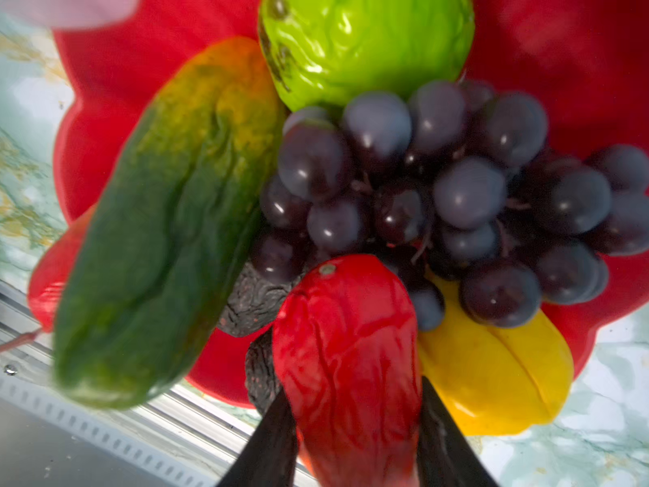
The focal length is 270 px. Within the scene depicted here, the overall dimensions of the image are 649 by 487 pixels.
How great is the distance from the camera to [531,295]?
7.0 centimetres

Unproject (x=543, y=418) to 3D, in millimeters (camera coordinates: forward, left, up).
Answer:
(91, -78, -58)

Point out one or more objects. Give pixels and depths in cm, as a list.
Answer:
- red-orange mango (351, 345): 6.7 cm
- long green fruit (169, 219): 7.5 cm
- green kiwi (362, 46): 7.3 cm
- dark avocado (255, 295): 12.7 cm
- yellow fruit (497, 375): 9.2 cm

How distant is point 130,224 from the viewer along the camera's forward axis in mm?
72

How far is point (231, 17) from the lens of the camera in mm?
118

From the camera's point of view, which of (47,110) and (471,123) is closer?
(471,123)

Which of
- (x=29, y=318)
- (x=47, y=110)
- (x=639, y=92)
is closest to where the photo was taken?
(x=639, y=92)

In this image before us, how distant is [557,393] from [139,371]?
0.423ft

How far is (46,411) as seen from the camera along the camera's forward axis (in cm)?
27.3

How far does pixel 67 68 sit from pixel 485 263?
0.517 feet

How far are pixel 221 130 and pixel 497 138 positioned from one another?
0.080 m

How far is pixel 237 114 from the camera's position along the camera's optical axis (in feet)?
0.295

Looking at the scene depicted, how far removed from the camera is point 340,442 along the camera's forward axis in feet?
0.216

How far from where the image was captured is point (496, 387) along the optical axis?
92mm

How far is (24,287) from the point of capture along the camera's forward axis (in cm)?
22.0

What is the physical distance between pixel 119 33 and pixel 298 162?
100 millimetres

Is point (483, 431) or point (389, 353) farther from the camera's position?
point (483, 431)

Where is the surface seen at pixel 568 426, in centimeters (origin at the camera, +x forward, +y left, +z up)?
(19.8, -18.9, -13.3)
